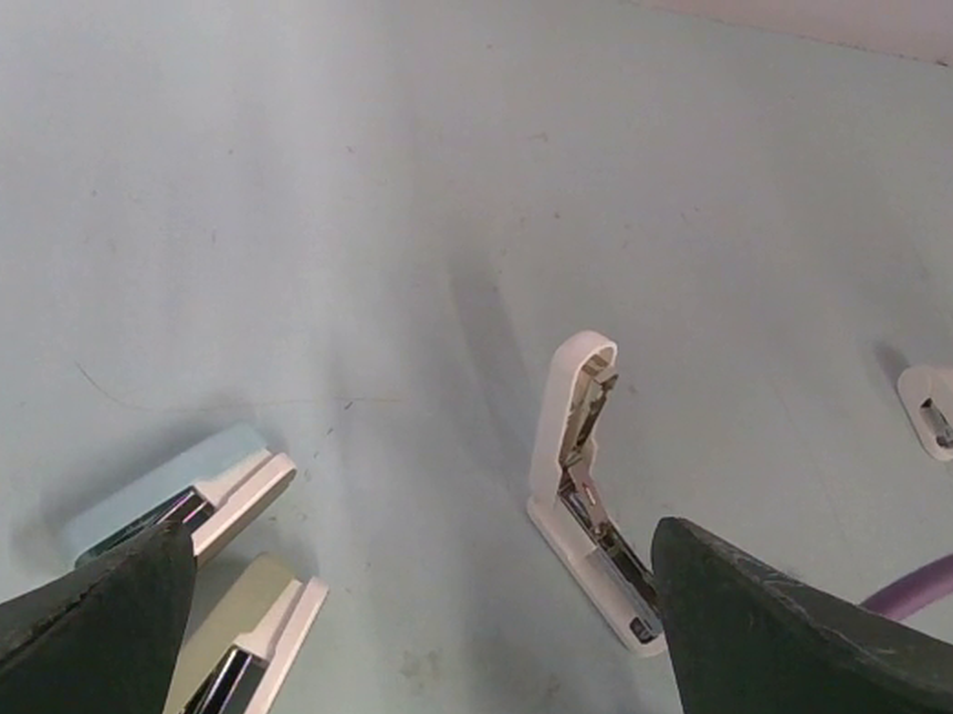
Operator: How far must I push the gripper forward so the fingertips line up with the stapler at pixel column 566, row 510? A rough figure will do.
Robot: About 15 cm, forward only.
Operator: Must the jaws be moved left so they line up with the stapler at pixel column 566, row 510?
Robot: no
